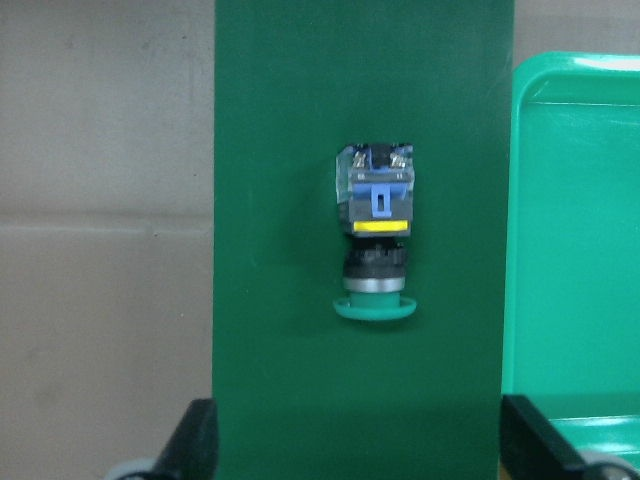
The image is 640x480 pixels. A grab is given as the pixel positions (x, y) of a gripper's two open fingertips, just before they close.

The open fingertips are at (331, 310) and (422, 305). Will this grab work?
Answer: No

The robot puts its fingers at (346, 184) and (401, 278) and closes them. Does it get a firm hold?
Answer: No

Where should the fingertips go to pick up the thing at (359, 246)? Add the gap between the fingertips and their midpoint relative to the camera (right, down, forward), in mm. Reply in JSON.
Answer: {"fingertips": [[319, 233], [428, 229]], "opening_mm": 53, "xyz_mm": [25, -4, 222]}

